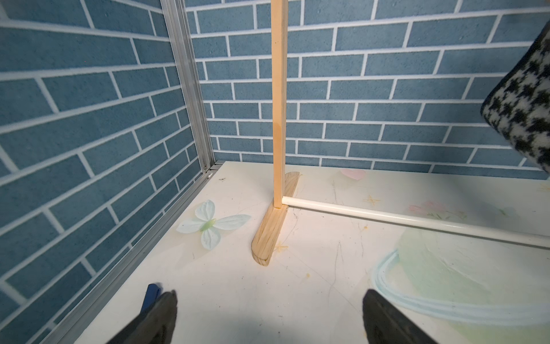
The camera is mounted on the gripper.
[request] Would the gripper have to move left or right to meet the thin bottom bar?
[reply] right
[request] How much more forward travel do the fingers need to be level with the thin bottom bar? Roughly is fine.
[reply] approximately 0.15 m
